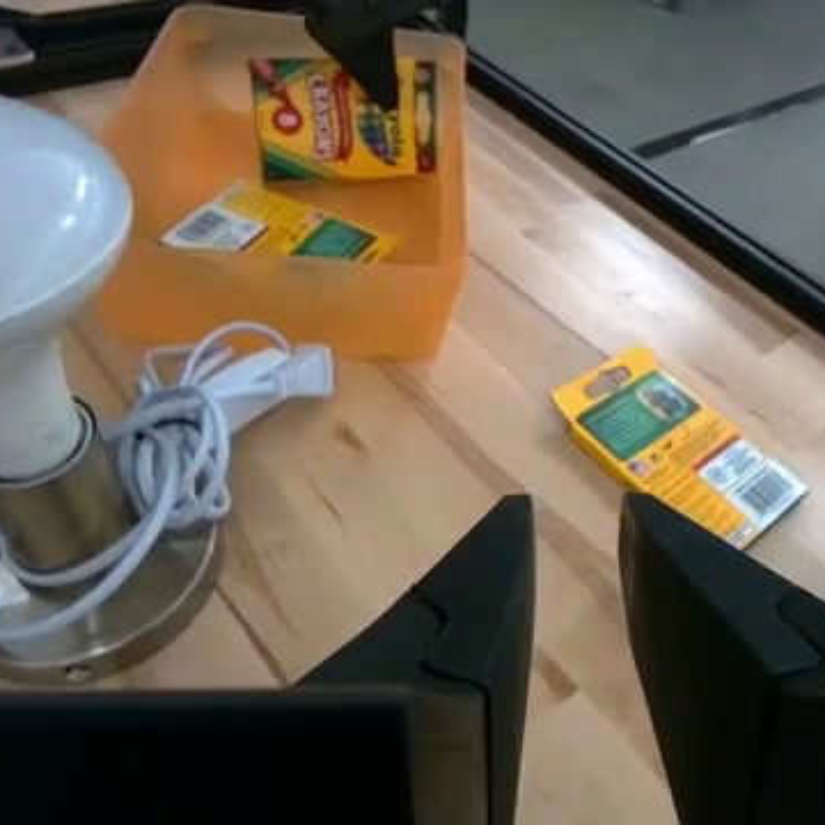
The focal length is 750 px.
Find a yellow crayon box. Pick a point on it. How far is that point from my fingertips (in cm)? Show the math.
Where the fingertips would meet: pixel (593, 533), depth ~ 10.9 cm
Yellow crayon box: pixel (670, 448), depth ~ 36.4 cm
Forward = object depth - fingertip depth = 36.4 - 10.9 = 25.5 cm
Right of the fingertips ~ 6.2 cm
Down from the fingertips ~ 0.2 cm
Distance = sqrt(forward**2 + right**2 + down**2) = sqrt(25.5**2 + 6.2**2 + 0.2**2) = 26.2 cm
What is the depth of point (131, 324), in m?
0.356
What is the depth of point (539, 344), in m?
0.414
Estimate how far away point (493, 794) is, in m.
0.062
